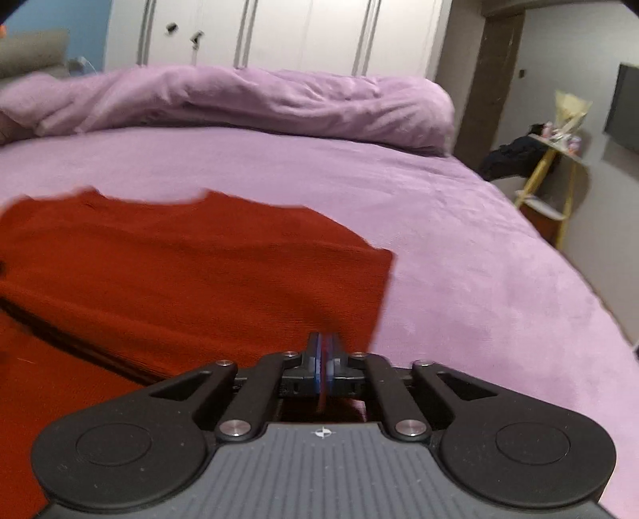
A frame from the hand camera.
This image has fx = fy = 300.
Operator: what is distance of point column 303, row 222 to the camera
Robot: 25.6 centimeters
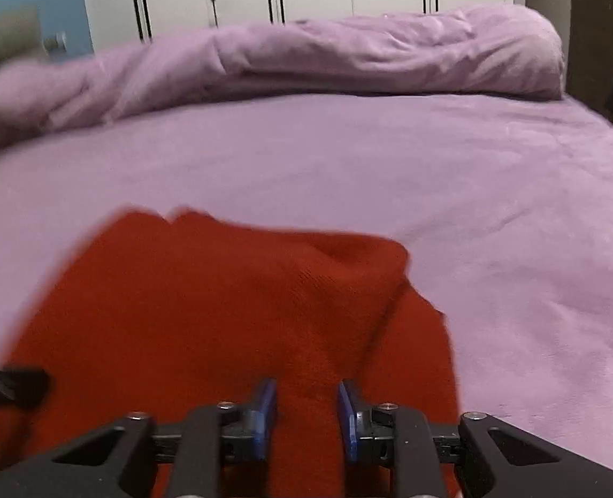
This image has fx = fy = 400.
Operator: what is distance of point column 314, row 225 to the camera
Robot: 34.1 centimeters
